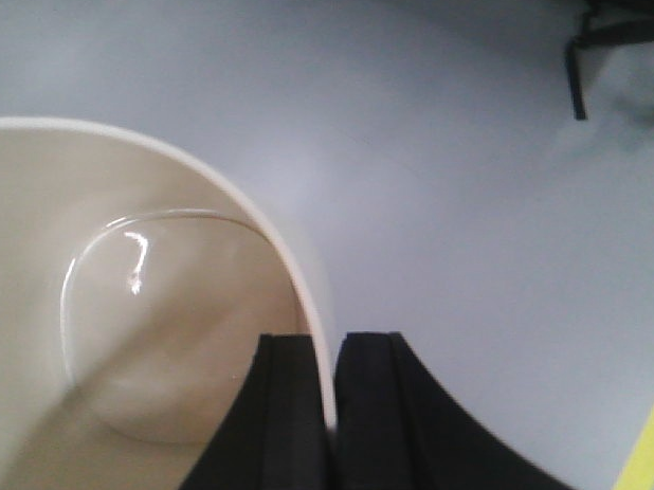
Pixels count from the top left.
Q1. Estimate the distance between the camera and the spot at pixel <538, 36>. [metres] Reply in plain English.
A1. The camera is separated from the spot at pixel <538, 36> by 1.38 metres.

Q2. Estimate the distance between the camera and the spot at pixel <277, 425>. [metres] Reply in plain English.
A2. The camera is separated from the spot at pixel <277, 425> by 0.09 metres.

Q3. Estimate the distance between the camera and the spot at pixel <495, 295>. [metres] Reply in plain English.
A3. The camera is separated from the spot at pixel <495, 295> by 1.24 metres.

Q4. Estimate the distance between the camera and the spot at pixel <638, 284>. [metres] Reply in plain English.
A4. The camera is separated from the spot at pixel <638, 284> by 1.29 metres.

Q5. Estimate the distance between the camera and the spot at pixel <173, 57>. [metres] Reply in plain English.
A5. The camera is separated from the spot at pixel <173, 57> by 1.25 metres.

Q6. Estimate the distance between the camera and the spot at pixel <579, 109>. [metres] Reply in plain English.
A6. The camera is separated from the spot at pixel <579, 109> by 1.37 metres.

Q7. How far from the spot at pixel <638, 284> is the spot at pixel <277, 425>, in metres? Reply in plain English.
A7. The Euclidean distance from the spot at pixel <277, 425> to the spot at pixel <638, 284> measures 1.43 metres.

